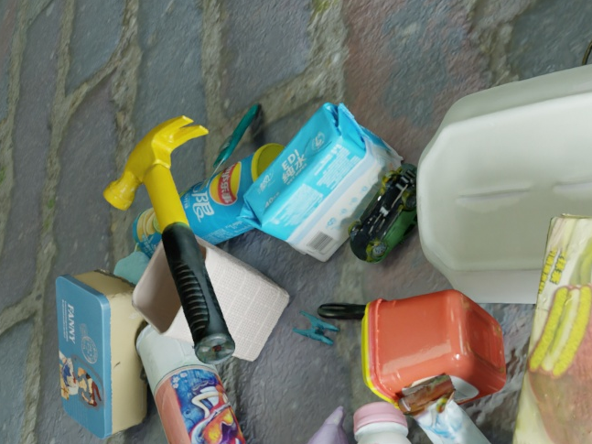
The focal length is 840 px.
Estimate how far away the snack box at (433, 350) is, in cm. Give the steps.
Edges: (361, 344), (503, 344)
Actual span across the view ≈ 10.3 cm
Span in the image = 503 - 361 = 142 px
Depth = focal length * actual span / span in the image = 840 * 10.3 / 142 = 60.9 cm
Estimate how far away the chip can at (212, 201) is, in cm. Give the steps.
Edges: (132, 231), (283, 147)
Actual span across the view ≈ 18.2 cm
Span in the image = sqrt((283 - 132)^2 + (231 - 147)^2) = 173 px
Depth = focal length * actual span / span in the image = 840 * 18.2 / 173 = 88.4 cm
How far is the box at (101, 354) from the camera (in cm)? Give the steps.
Edges: (97, 271), (106, 438)
Actual span across the view ≈ 17.7 cm
Span in the image = sqrt((106 - 97)^2 + (438 - 271)^2) = 167 px
Depth = focal length * actual span / span in the image = 840 * 17.7 / 167 = 89.0 cm
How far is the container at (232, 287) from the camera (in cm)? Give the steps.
Edges: (146, 266), (271, 334)
Actual span across the view ≈ 13.6 cm
Span in the image = sqrt((271 - 146)^2 + (334 - 266)^2) = 142 px
Depth = focal length * actual span / span in the image = 840 * 13.6 / 142 = 80.5 cm
